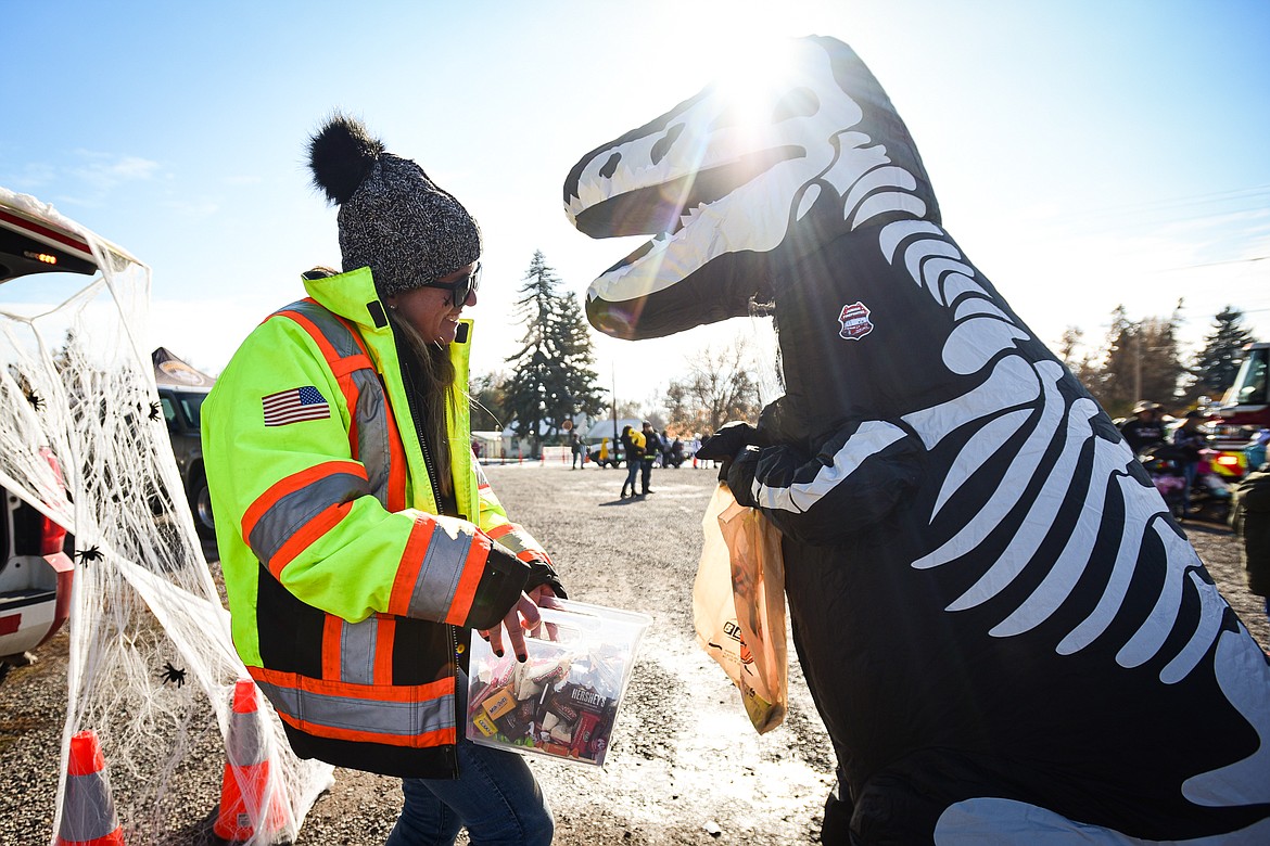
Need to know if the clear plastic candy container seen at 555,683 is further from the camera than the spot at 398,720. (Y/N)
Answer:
Y.
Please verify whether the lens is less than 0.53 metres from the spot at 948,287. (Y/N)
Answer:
N.
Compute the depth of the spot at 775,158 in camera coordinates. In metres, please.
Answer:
Around 1.352 metres.
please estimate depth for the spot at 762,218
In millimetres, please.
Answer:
Around 1334 millimetres.
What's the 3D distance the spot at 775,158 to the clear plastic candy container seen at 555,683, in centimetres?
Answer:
Around 92.7 centimetres.
